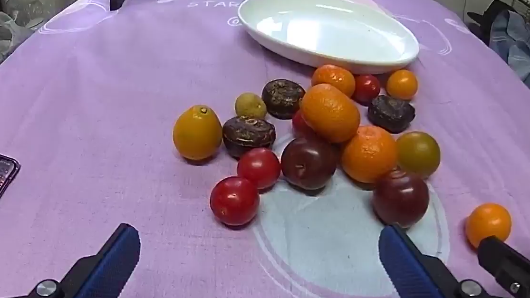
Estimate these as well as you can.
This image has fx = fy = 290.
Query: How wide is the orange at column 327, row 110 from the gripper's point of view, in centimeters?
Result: It measures about 4.5 cm.
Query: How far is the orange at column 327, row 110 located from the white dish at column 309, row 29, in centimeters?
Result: It comes to 26.0 cm.
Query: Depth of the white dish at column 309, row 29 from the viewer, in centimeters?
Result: The depth is 40.4 cm.
